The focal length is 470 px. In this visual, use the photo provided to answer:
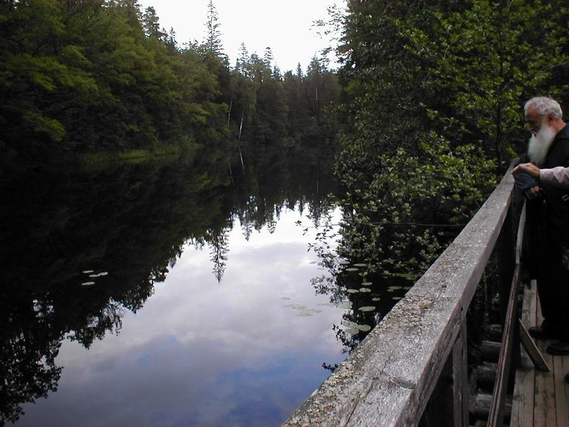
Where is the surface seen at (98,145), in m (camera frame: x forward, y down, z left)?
(34.44, -5.01, 13.78)

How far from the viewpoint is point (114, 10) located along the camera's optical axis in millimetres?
35844

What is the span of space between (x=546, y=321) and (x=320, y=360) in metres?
3.28

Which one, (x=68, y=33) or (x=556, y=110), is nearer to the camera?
(x=556, y=110)

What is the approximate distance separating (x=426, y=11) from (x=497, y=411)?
9126 millimetres

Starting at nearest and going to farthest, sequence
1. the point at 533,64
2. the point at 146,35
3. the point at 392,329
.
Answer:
the point at 392,329, the point at 533,64, the point at 146,35

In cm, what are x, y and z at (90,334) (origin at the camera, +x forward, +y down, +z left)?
(670, 175, 279)

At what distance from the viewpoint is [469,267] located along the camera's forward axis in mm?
1742

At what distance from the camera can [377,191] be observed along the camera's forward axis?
771cm

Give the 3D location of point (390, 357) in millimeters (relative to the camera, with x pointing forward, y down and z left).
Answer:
(1045, 322, -238)

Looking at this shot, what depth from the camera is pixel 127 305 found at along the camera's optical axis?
310 inches

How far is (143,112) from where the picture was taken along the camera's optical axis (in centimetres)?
4056

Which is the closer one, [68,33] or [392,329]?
[392,329]

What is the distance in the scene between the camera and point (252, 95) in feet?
221

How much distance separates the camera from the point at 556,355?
3.24 m

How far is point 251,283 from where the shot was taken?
9328 millimetres

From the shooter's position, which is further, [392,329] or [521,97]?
[521,97]

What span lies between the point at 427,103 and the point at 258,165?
3175cm

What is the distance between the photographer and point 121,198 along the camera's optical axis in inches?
720

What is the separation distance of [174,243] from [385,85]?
6.58m

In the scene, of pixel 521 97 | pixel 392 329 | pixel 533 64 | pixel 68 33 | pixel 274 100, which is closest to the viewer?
pixel 392 329

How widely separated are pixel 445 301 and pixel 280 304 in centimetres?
675

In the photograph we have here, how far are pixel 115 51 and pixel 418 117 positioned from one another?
29353 millimetres
